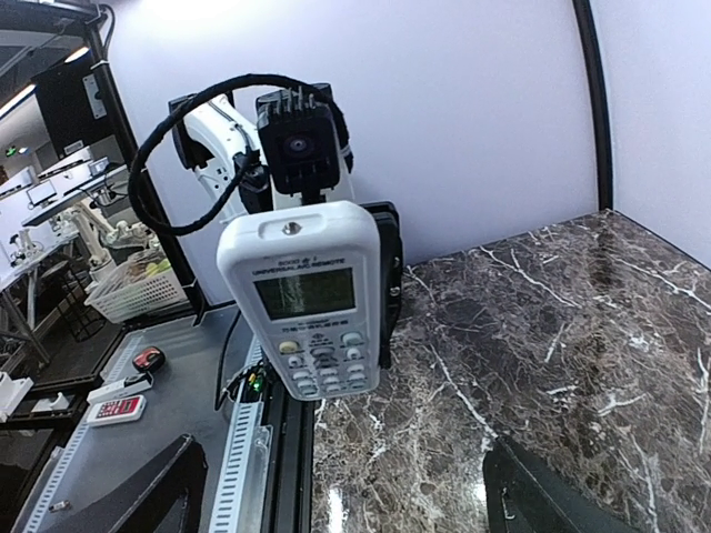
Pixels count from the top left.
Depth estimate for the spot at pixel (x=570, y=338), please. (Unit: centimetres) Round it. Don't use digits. forty-seven centimetres
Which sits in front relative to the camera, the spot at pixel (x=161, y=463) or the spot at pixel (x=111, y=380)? the spot at pixel (x=161, y=463)
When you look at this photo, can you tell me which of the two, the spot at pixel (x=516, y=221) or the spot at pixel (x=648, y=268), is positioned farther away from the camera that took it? the spot at pixel (x=516, y=221)
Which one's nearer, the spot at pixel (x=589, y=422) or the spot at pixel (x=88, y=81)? the spot at pixel (x=589, y=422)
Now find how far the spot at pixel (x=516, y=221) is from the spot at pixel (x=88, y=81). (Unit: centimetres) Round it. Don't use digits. one hundred five centimetres
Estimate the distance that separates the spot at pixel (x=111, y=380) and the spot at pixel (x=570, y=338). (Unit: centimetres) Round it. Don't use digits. eighty-seven centimetres
